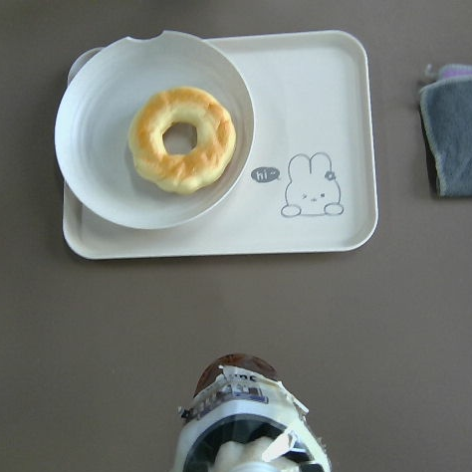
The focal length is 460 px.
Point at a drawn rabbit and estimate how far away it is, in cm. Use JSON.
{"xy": [314, 193], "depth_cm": 45.3}
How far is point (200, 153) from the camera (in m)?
0.439
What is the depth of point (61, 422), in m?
0.445
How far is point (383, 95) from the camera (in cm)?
46.2
